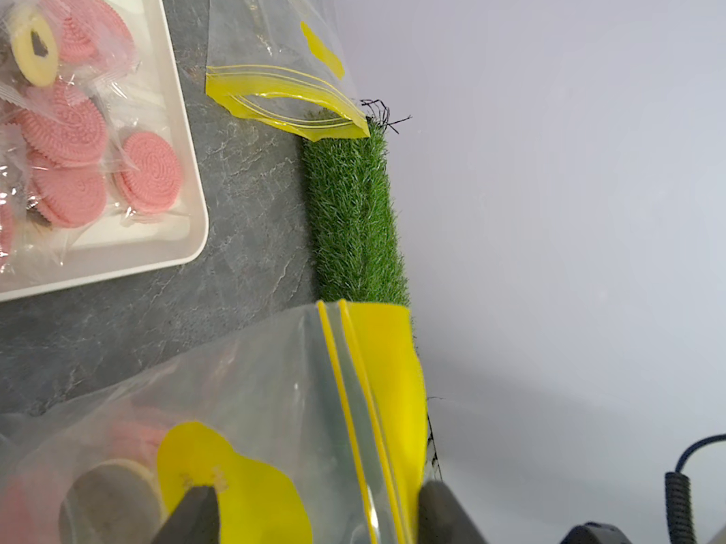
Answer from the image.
1. Holding the gripper in place, does the empty yellow-rimmed bag seen at (x=271, y=23) have to shift left to align with it horizontally?
no
2. Picture the gripper moving 20 centimeters forward the way it points: would its fingertips end up short of the empty yellow-rimmed bag seen at (x=271, y=23)?
yes
